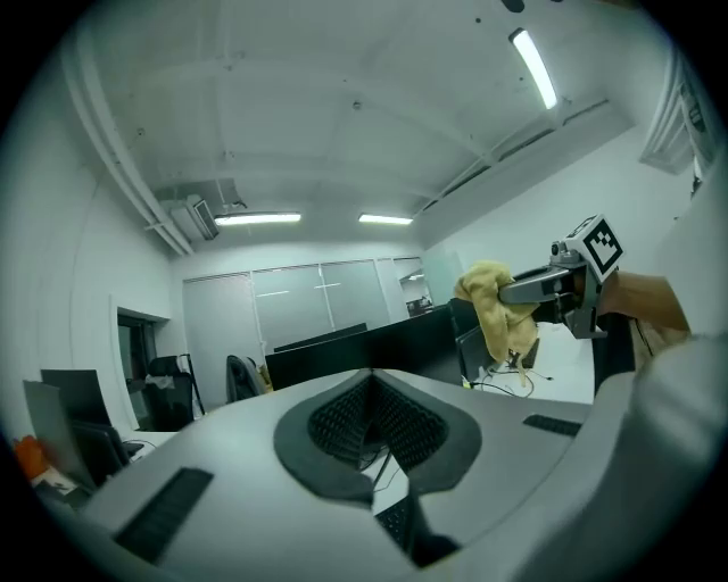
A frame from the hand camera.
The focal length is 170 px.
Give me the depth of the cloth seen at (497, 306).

Maybe 0.6 feet.

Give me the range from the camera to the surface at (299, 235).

The camera is 9.9 feet from the surface at (299, 235).

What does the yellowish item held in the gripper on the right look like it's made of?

It looks like soft fabric, hanging in loose folds.

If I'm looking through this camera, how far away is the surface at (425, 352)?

Roughly 1.7 feet.

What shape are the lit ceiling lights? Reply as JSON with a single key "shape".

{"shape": "long thin rectangle"}

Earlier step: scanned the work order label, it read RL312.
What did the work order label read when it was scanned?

The work order label read RL312.

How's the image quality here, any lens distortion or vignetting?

It has strong fisheye distortion with black corners, and the picture is a bit soft with a greenish tint.

